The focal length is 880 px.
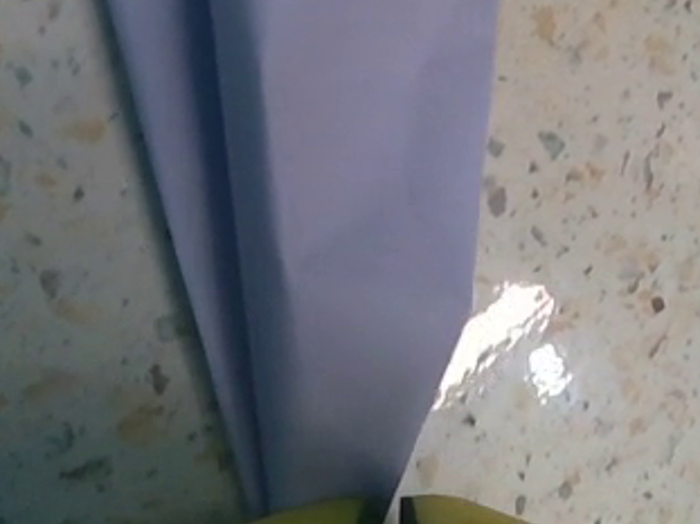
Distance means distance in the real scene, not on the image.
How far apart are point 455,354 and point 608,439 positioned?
2.5 centimetres

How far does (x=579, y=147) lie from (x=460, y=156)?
0.056ft

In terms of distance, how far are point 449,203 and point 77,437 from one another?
0.045 metres

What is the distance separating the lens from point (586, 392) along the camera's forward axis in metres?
0.106

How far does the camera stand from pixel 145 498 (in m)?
0.087

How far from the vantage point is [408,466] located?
9.8 centimetres

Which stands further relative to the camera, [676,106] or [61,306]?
[676,106]

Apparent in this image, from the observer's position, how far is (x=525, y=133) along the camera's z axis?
10.0 centimetres

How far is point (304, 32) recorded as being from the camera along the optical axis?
86 millimetres

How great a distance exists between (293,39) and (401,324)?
3.2 centimetres

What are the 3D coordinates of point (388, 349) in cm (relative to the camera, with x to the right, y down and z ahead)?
(0.4, 0.9, 9.4)

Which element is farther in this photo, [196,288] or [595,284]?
[595,284]

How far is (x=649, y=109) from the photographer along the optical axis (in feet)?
0.350

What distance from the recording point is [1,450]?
81 millimetres

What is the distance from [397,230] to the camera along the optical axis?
93 millimetres

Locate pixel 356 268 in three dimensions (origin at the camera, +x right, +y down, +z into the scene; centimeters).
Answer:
(0.1, 0.1, 9.2)
